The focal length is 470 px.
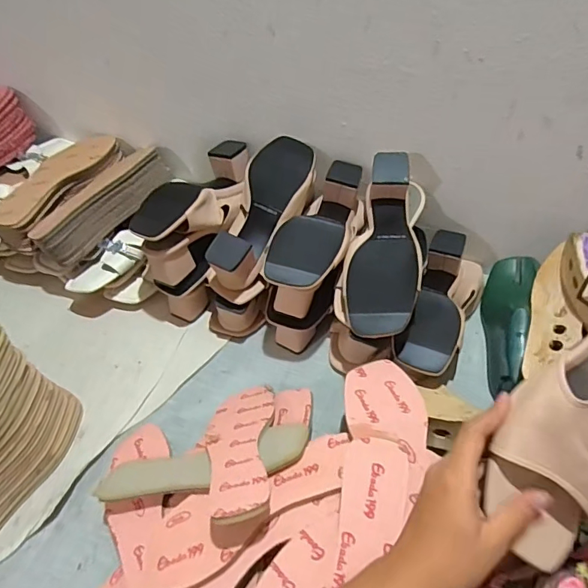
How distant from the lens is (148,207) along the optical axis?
66.7 cm

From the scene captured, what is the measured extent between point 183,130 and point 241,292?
1.210 feet

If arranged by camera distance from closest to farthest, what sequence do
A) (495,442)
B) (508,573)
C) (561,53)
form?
(495,442)
(508,573)
(561,53)

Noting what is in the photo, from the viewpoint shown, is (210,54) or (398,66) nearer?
(398,66)

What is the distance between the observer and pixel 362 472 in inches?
17.34

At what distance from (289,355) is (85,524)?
1.073 ft

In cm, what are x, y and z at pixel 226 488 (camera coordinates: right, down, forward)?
(-6.5, 18.6, 45.3)

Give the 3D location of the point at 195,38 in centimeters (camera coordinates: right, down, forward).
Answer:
(-14.1, -36.7, 68.3)

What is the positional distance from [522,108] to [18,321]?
76.6 centimetres

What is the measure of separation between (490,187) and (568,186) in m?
0.094

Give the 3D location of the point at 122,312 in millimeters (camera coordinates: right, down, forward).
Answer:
(-267, 29, 740)

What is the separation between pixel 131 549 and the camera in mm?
498

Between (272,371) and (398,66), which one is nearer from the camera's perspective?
(398,66)

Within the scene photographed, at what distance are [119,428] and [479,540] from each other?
18.77 inches

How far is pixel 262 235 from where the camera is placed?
64.2cm

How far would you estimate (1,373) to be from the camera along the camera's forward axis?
50.8 cm

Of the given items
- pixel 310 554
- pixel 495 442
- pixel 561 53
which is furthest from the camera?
pixel 561 53

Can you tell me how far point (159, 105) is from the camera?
83.9 centimetres

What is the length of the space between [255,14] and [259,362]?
45.6cm

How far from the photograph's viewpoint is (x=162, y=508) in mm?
518

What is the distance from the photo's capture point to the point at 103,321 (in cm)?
73.6

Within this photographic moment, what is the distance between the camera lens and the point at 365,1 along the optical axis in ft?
1.741

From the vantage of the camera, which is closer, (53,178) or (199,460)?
(199,460)
